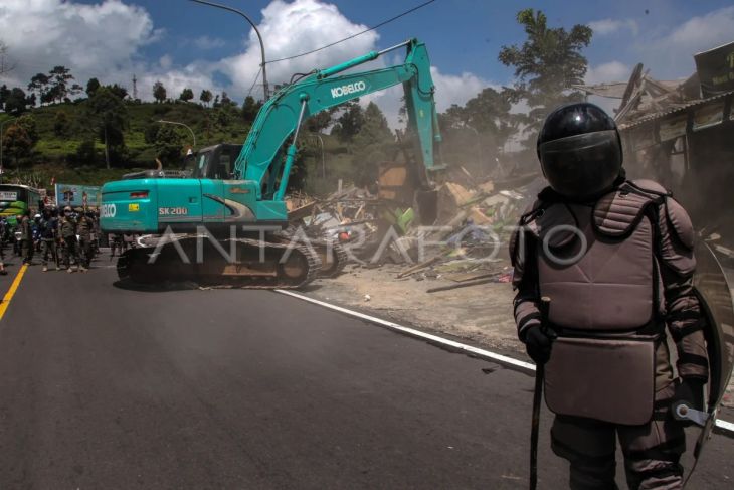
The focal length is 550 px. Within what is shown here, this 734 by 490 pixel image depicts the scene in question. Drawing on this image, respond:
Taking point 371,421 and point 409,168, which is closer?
point 371,421

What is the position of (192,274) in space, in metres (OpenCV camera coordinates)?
(-3.65, 0.61, 11.45)

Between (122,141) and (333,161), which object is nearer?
(333,161)

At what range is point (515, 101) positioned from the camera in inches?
1296

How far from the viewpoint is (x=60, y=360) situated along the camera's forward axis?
5.87 meters

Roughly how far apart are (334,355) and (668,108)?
388 inches

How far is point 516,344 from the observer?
20.4 feet

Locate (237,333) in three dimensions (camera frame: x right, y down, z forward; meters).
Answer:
(-1.66, 1.14, 7.04)

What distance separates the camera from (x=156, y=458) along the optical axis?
351 centimetres

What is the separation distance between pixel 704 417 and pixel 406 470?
6.06 ft

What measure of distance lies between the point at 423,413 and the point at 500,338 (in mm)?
2631

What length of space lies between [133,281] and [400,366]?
8.43 m

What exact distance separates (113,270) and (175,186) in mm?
6151

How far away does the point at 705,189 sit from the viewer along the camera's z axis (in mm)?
10688

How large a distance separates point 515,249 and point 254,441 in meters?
2.38

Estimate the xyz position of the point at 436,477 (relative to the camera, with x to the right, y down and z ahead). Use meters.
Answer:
(0.41, 1.36, 3.21)

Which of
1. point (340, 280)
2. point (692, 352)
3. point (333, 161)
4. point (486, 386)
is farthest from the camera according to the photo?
point (333, 161)

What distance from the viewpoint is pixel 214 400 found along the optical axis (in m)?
4.55

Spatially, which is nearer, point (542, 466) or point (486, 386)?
point (542, 466)

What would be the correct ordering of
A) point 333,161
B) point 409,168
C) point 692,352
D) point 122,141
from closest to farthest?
point 692,352, point 409,168, point 333,161, point 122,141

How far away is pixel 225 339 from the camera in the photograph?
22.1 feet

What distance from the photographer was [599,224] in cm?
204

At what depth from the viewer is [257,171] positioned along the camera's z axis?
1141 cm
